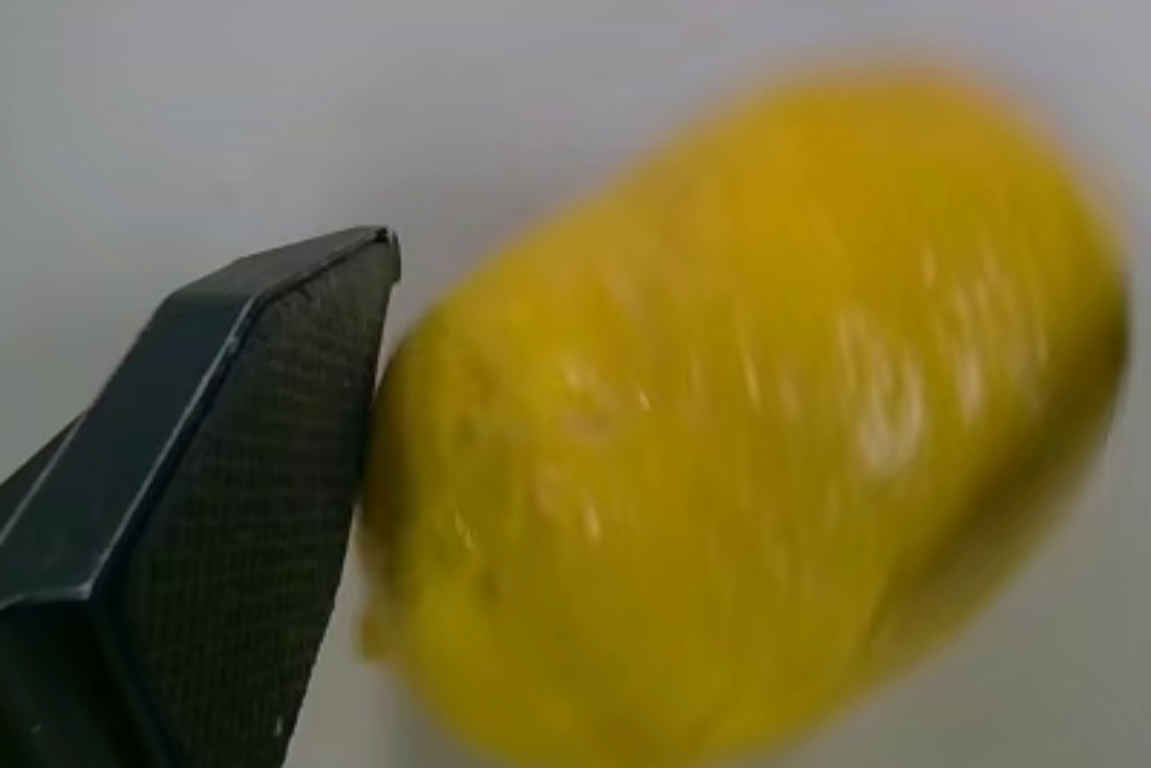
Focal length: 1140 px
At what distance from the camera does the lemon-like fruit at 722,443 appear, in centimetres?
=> 8.0 cm
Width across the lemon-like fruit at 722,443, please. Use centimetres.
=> 4.3 cm
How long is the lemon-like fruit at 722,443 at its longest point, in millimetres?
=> 67 mm
